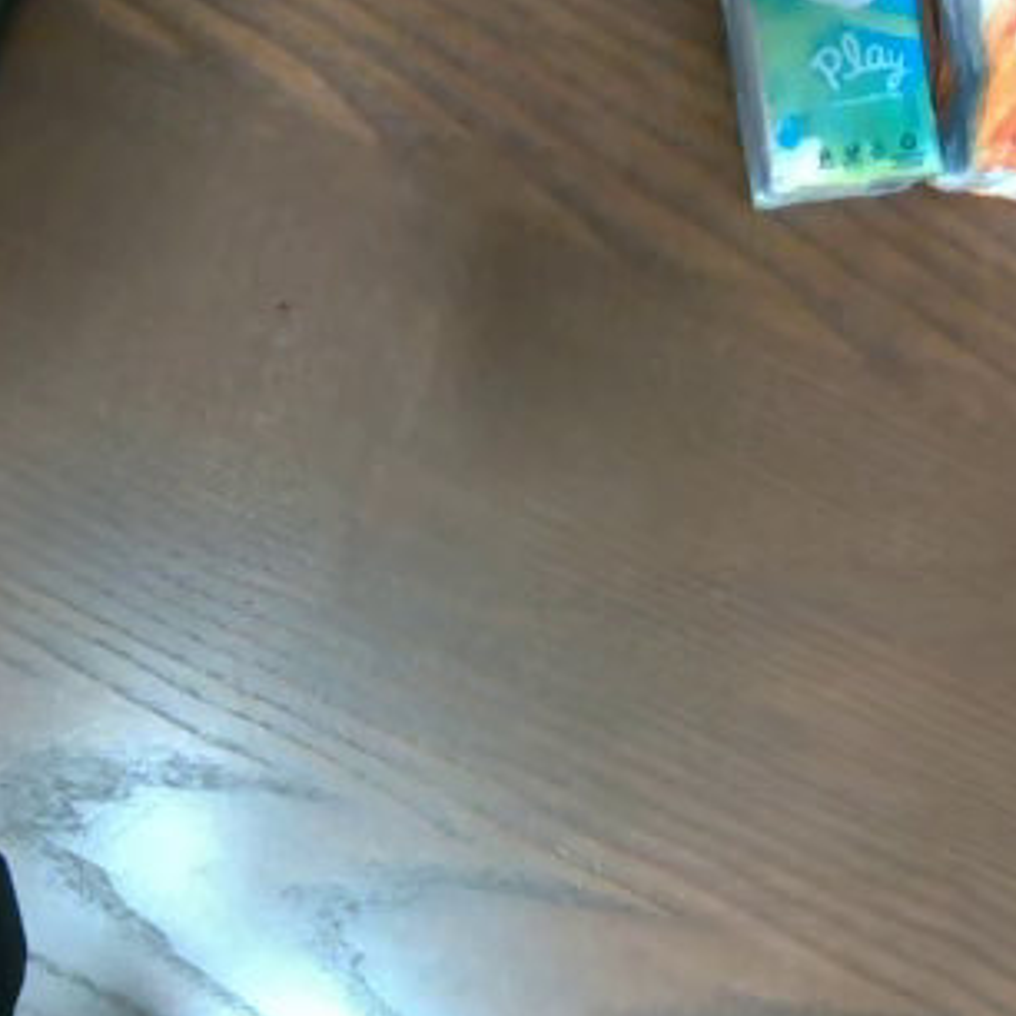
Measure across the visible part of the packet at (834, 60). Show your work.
True span ≈ 5.3 cm
Endpoints: (735, 75), (922, 47)
Apparent span = √((922 - 735)² + (75 - 47)²) = 189 px
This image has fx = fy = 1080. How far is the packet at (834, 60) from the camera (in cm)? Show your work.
Depth = focal length × true span / apparent span = 1080 × 5.3 / 189 = 30.3 cm
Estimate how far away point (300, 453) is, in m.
0.32
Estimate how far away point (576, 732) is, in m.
0.33
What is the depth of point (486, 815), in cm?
32.7
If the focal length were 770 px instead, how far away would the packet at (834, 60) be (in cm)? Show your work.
Depth = focal length × true span / apparent span = 770 × 5.3 / 189 = 21.6 cm
